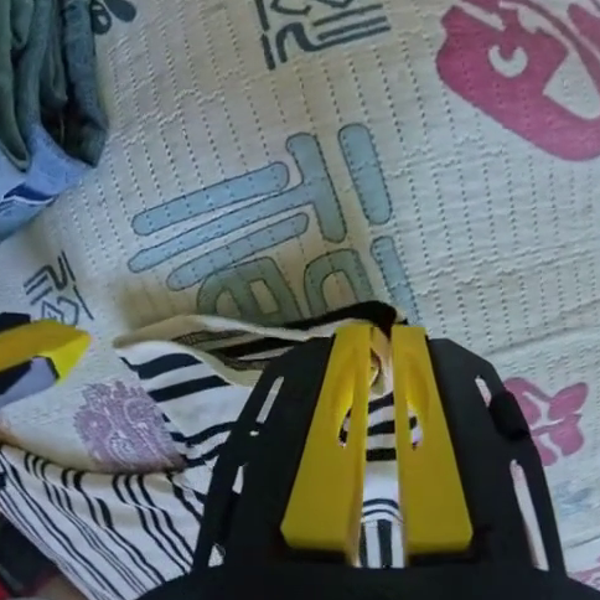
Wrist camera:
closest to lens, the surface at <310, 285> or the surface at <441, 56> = the surface at <441, 56>
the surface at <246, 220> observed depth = 23.3cm
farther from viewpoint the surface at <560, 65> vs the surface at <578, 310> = the surface at <578, 310>
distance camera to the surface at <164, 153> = 22.8cm
